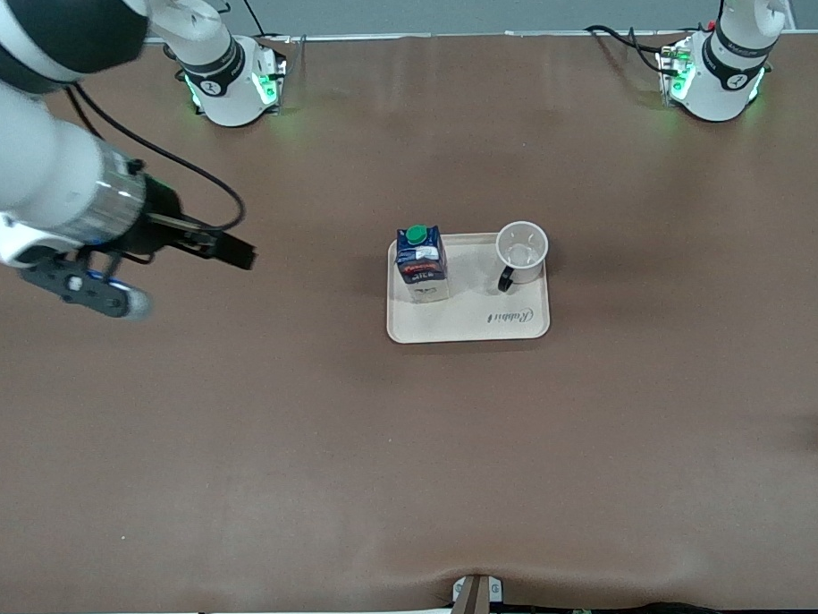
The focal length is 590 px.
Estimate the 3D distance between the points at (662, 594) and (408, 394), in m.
0.534
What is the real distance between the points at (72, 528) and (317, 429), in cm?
43.6
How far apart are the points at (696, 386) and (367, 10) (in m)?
2.112
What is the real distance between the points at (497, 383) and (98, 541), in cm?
72.8
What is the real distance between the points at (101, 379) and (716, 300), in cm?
116.6
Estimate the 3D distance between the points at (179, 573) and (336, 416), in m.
0.353
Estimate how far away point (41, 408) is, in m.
1.079
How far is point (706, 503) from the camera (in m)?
0.994
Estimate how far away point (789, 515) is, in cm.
98.8
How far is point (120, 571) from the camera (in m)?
0.978
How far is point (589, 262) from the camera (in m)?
1.156
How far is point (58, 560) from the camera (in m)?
0.985
